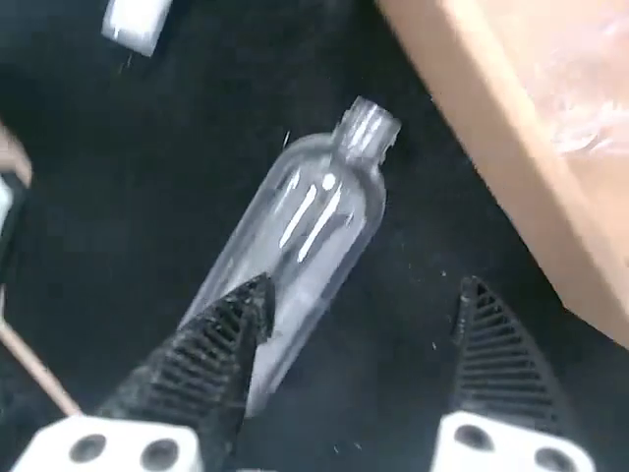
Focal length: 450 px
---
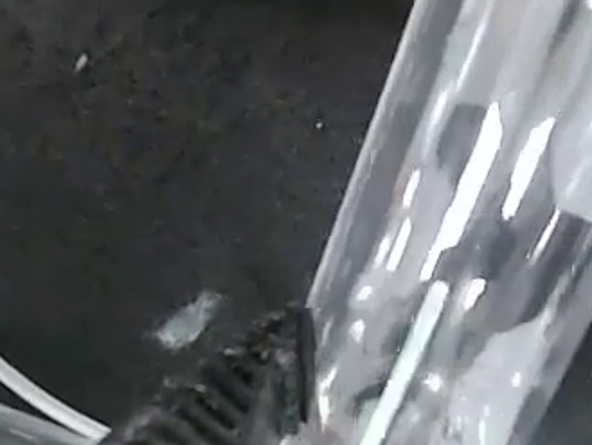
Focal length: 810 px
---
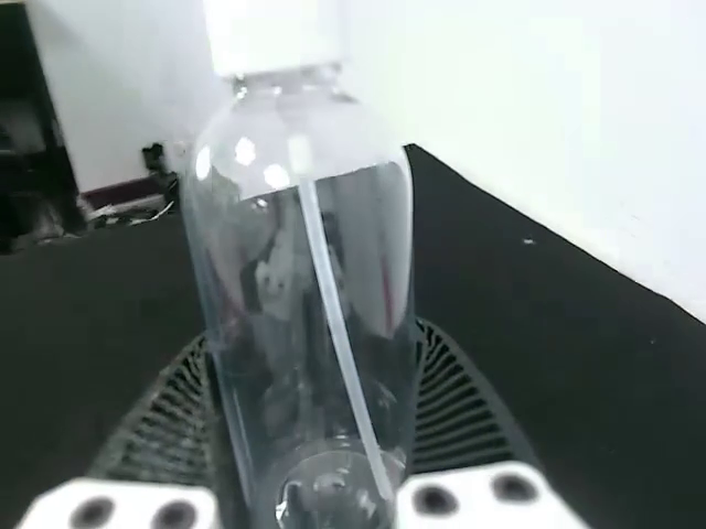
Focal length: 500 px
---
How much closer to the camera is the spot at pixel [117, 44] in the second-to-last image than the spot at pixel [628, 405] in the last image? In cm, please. 15.8
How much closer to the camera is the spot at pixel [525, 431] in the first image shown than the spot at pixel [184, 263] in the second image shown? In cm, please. 7.9
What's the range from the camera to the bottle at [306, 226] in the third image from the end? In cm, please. 17.5
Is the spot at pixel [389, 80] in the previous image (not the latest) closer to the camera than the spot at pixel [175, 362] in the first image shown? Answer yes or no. no
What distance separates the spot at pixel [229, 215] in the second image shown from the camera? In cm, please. 15.1
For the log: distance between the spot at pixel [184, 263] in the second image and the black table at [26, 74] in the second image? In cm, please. 4.3
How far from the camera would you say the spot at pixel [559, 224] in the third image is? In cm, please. 44.3
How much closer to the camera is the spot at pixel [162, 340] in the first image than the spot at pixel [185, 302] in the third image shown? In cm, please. 15.1
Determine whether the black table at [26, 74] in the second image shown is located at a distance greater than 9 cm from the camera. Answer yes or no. yes
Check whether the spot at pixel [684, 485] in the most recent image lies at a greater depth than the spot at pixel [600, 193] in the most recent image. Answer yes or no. no
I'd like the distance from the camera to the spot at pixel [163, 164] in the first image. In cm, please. 17.4
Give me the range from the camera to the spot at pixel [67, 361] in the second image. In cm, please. 16.7
